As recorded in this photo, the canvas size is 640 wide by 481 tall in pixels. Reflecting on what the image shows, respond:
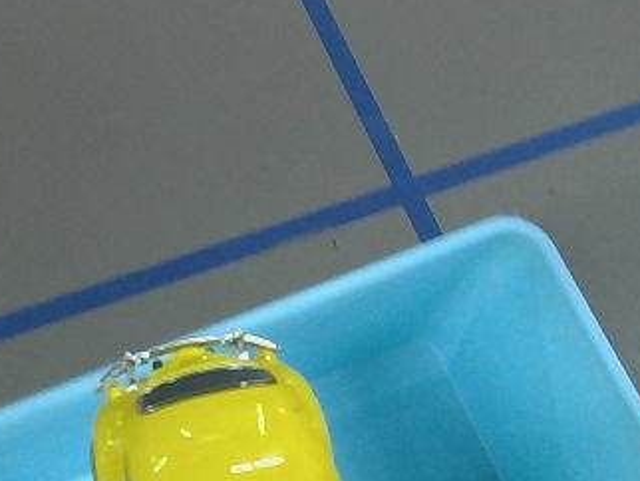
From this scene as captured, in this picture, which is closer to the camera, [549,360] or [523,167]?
[549,360]

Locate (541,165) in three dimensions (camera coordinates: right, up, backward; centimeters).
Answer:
(9.1, 3.1, -39.1)

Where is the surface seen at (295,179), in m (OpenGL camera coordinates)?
(-0.010, 0.025, -0.373)

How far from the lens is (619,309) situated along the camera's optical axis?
0.37 m

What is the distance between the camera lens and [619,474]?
280 mm

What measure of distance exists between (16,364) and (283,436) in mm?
189

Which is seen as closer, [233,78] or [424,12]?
[233,78]

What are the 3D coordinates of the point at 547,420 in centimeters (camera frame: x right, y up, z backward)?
(7.3, -5.8, -30.6)

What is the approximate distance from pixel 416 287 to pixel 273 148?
0.336 ft

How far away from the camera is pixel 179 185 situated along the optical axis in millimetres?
365

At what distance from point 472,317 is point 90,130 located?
168mm

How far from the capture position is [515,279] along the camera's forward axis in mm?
295

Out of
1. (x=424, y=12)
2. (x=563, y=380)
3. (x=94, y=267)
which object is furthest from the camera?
(x=424, y=12)

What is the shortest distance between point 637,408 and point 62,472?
18.3 centimetres

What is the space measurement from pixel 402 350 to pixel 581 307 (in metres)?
0.09

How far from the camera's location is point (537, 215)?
15.08 inches

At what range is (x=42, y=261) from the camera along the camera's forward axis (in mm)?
346

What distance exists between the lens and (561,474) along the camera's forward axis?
309mm

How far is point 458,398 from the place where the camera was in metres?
0.35

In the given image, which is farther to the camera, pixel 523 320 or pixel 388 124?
pixel 388 124

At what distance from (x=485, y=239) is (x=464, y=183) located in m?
0.10

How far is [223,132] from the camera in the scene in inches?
14.82

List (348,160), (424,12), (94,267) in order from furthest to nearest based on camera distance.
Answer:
1. (424,12)
2. (348,160)
3. (94,267)
